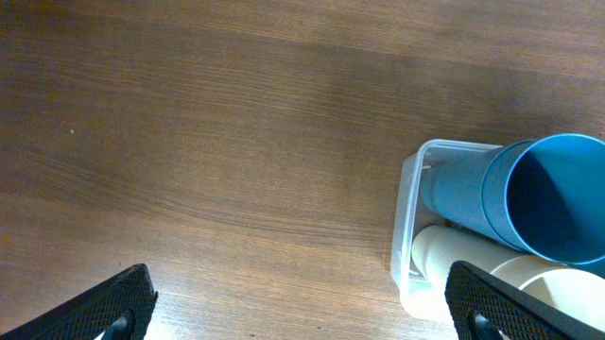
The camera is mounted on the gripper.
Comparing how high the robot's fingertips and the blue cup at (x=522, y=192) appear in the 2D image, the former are lower.
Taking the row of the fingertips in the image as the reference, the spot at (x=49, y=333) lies below it.
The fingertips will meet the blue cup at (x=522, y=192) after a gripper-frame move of 20.4 cm to the right, 7.0 cm down and 17.5 cm forward.
